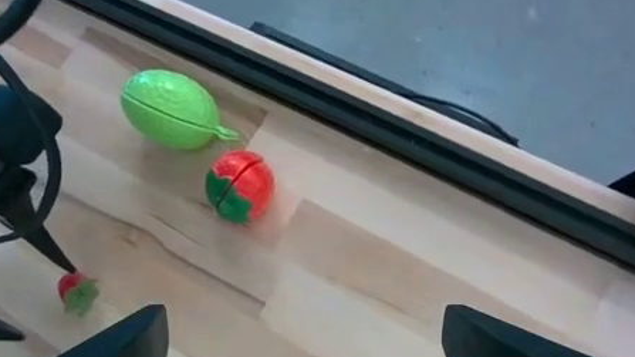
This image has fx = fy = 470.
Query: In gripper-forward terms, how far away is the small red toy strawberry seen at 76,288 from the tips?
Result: about 0.182 metres
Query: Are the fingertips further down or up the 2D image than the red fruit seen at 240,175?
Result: down
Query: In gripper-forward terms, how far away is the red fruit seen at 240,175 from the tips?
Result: about 0.185 metres
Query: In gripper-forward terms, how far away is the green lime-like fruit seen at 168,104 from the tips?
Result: about 0.216 metres
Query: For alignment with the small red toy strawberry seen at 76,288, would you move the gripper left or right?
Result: left
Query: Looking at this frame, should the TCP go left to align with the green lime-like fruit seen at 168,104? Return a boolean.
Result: true
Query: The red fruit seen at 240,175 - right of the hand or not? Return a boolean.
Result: false
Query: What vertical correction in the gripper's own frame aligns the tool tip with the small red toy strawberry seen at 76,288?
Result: 0.079 metres down
